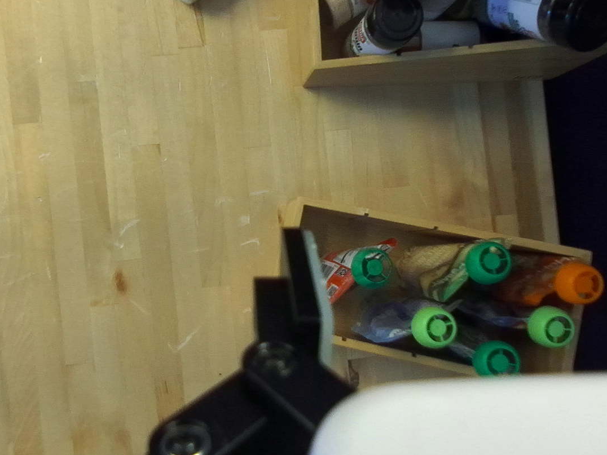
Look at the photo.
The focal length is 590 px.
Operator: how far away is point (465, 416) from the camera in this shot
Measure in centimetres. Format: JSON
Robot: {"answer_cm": 8.8}
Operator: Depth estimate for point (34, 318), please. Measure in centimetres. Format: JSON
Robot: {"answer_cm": 55.4}
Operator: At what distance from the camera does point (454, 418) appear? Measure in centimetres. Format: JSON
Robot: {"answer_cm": 8.7}
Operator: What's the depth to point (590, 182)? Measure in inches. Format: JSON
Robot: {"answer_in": 32.1}
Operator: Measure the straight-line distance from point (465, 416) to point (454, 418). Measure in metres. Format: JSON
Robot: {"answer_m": 0.002}
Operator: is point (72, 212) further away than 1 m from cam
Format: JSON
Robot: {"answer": false}
